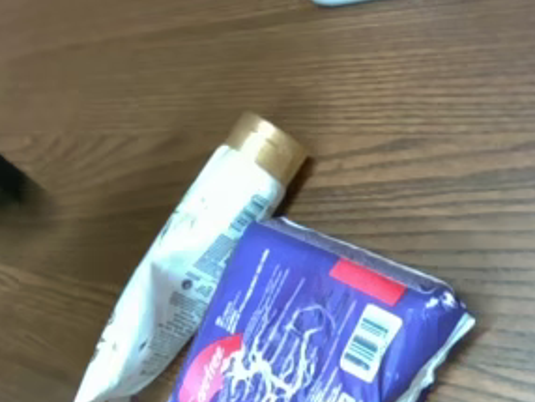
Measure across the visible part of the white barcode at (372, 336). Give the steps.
Physical size: about 3.4 cm
Edges: (353, 375), (386, 310)
Size in pixels = sqrt((386 - 353)^2 + (375 - 310)^2) = 73 px
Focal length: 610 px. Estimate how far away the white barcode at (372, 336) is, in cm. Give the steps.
Distance = focal length * physical size / size in pixels = 610 * 3.4 / 73 = 28.4 cm
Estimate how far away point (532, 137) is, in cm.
31.6
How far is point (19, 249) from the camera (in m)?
0.541
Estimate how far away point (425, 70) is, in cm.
35.7
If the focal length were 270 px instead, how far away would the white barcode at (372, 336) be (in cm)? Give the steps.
Distance = focal length * physical size / size in pixels = 270 * 3.4 / 73 = 12.6 cm
